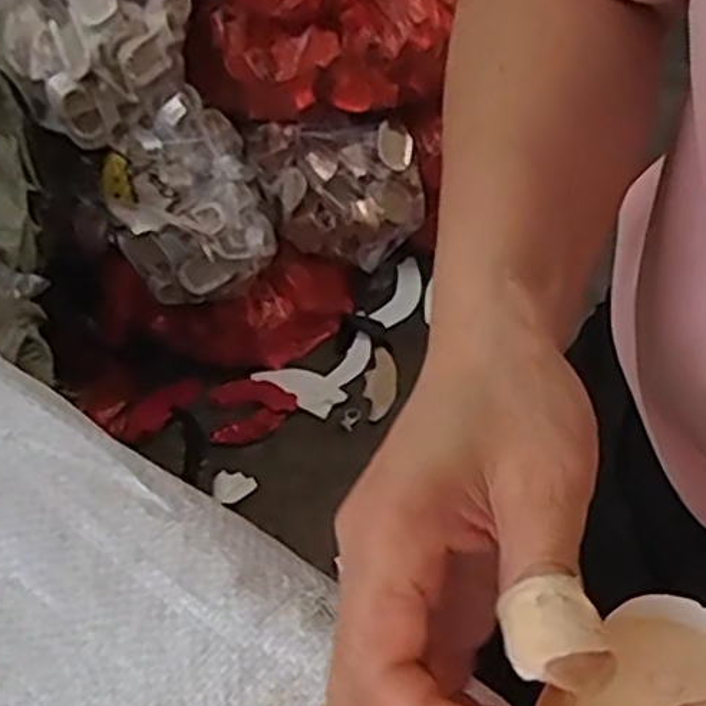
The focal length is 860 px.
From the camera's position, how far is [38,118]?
1.07 m

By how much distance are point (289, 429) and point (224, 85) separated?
0.41 meters

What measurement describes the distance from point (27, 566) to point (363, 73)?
0.88 meters

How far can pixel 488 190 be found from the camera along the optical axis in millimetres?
267

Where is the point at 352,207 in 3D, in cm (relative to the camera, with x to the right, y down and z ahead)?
(1.0, -16.5, 111.1)

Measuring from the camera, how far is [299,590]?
0.29 meters

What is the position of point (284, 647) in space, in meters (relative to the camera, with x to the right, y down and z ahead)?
(-0.021, 0.092, 0.264)

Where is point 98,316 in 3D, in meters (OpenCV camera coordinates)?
(-0.304, -0.031, 1.200)

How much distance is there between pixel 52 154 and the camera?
109.3cm

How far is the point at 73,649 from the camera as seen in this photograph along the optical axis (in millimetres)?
279

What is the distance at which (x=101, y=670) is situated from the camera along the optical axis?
27.3 cm

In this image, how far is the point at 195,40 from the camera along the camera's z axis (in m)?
1.09

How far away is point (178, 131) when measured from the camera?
1075mm

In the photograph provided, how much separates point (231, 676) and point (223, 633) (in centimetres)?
1.4

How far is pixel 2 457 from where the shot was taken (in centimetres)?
32.3
